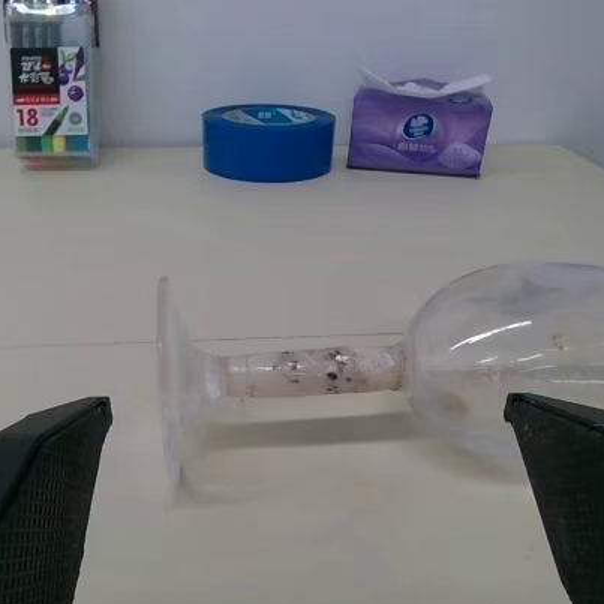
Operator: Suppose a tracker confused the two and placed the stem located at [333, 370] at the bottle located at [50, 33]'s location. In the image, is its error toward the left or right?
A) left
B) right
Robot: A
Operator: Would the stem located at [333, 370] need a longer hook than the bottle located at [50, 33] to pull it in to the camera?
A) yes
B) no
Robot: B
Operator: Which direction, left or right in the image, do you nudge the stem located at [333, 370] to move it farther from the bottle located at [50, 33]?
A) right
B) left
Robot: A
